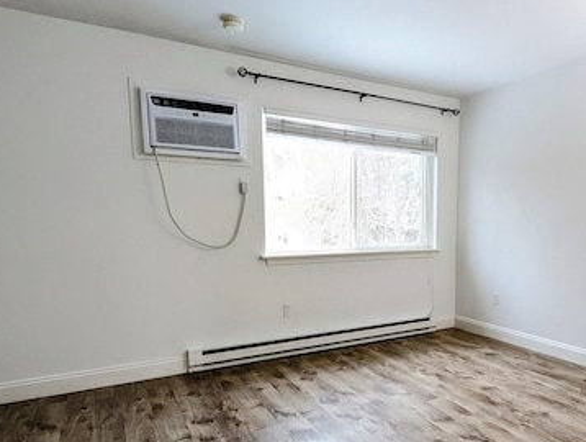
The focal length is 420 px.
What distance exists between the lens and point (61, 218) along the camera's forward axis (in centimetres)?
303

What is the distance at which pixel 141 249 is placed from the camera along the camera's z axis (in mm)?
3170

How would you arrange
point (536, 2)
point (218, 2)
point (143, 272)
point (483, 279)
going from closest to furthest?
point (536, 2), point (218, 2), point (143, 272), point (483, 279)

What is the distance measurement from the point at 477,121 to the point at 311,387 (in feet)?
9.50

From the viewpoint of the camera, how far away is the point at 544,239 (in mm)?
3175

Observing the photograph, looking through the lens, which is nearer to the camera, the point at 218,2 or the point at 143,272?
the point at 218,2

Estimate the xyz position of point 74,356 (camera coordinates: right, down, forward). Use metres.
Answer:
(-1.36, 0.90, 3.03)

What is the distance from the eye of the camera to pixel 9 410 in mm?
2804

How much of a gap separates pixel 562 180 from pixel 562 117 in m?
0.50

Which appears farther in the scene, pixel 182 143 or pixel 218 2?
pixel 182 143

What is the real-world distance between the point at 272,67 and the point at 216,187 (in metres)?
1.03

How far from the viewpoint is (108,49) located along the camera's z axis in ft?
10.3

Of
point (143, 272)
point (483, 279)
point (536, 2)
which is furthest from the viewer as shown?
point (483, 279)

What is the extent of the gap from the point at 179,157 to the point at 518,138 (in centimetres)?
276

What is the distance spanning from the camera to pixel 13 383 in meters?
2.91

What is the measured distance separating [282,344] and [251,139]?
163 cm

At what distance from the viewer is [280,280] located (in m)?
3.49

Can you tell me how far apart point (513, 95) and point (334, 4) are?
1.97 metres

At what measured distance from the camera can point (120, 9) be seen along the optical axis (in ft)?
9.41

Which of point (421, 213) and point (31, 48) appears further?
point (421, 213)

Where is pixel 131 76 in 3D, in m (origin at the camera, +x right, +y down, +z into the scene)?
(-0.99, -0.92, 3.17)

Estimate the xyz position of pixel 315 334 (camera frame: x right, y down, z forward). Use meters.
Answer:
(0.22, 0.98, 3.56)

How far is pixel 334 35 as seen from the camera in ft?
9.59
